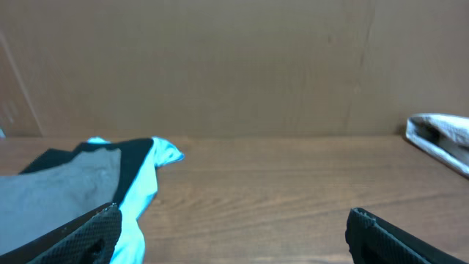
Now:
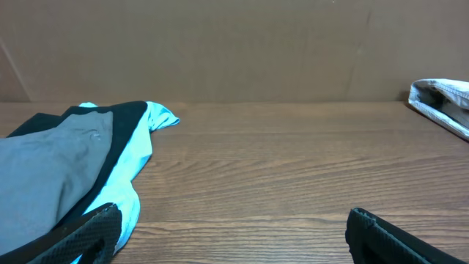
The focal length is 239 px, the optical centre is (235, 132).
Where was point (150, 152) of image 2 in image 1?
[155, 190]
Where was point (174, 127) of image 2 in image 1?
[179, 163]
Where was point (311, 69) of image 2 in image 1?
[310, 105]
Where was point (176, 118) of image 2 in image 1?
[180, 153]
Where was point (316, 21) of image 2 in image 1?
[313, 62]
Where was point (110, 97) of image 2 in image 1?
[117, 131]
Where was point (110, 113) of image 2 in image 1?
[118, 150]
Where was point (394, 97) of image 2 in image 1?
[392, 131]
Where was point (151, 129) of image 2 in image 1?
[156, 165]
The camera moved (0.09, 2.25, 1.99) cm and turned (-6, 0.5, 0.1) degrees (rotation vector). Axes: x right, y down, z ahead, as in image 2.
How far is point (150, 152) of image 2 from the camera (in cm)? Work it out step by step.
In image 1: (155, 190)
Lens distortion: small
Without the rotation = (155, 190) rotated by (6, -0.5, -0.1) degrees = (154, 164)
Parallax in y = 164 - 152 = 12 px
Pixels from centre = 164 - 132 = 32 px
Depth = (focal length · move down - pixels from centre · move ahead) / parallax = (239 · 2.25 - 32 · 1.99) / 12 = (537.75 - 63.68) / 12 = 474.07 / 12 = 39.5 cm
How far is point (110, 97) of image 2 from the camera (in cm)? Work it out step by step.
In image 1: (117, 131)
Lens distortion: small
Without the rotation = (117, 131) rotated by (6, -0.5, -0.1) degrees = (114, 106)
Parallax in y = 106 - 97 = 9 px, too small to triangulate
Depth ≈ 59.0 cm
